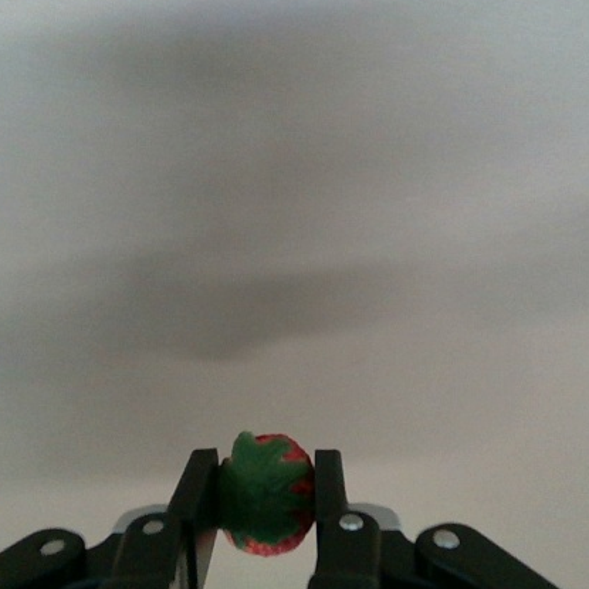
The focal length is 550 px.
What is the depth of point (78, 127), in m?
0.229
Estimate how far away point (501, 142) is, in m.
0.222
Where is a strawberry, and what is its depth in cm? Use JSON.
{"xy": [266, 483], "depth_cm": 14.9}
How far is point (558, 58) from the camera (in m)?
0.205
